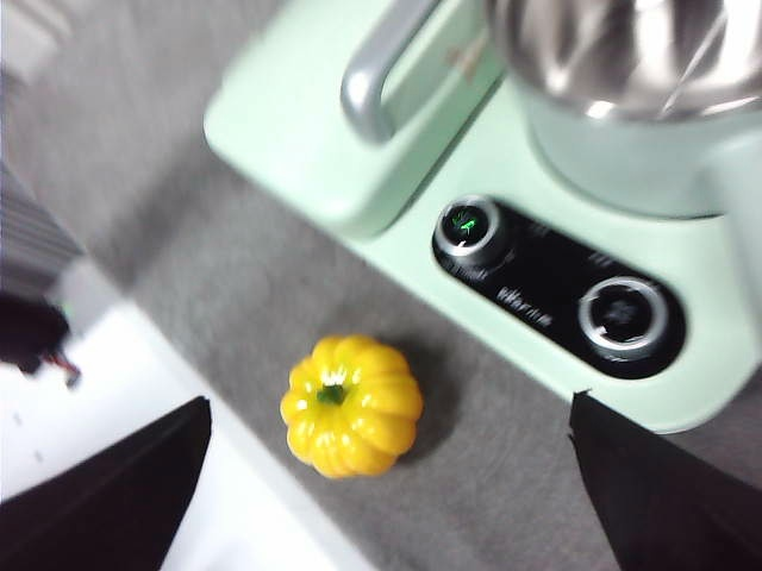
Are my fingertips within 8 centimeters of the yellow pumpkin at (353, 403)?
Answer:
no
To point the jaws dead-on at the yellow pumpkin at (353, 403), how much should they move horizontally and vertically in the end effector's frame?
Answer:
2.1 centimeters left, then 9.5 centimeters down
